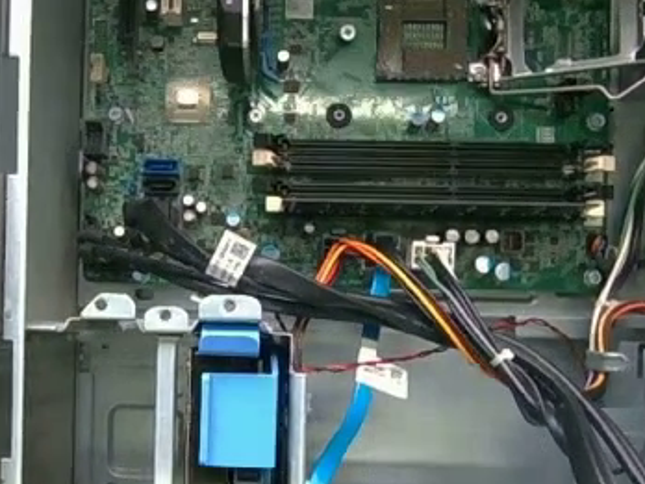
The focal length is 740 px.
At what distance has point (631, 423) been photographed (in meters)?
0.296

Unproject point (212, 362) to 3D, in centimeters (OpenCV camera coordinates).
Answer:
(-3.1, 3.4, 20.3)

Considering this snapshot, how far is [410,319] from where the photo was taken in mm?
297

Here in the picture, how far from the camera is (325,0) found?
1.187ft

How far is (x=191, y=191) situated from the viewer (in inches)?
13.57

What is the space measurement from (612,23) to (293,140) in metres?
0.152

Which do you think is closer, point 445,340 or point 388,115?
point 445,340

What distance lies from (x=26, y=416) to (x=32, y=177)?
0.297 feet

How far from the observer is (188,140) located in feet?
1.143

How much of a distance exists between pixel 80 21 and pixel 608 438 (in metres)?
0.286

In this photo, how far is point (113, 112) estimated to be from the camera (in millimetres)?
346

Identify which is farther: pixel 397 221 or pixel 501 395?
pixel 501 395

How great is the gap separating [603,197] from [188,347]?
0.214 m

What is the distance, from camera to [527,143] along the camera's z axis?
0.355m

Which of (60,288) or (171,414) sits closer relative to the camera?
(171,414)

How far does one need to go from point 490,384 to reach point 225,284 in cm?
15.6

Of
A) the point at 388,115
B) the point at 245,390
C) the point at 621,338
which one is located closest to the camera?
the point at 245,390

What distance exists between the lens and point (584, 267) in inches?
14.06

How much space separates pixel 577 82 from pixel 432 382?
0.152 metres

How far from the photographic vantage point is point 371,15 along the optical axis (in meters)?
0.363

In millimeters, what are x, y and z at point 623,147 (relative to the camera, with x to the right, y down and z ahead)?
(141, -43, 375)

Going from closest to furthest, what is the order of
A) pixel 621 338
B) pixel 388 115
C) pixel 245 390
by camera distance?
1. pixel 245 390
2. pixel 621 338
3. pixel 388 115

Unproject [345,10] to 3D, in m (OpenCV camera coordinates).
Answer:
(0.010, -0.107, 0.362)
